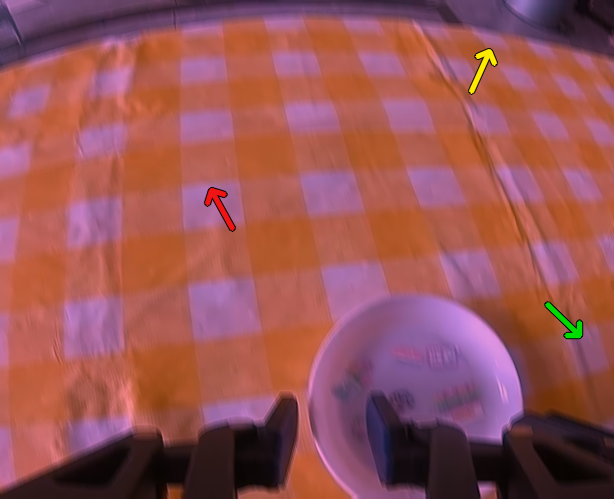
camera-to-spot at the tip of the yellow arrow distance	31.8 cm
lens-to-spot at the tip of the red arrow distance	21.5 cm
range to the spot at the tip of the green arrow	20.1 cm
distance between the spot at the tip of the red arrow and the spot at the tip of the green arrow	20.8 cm
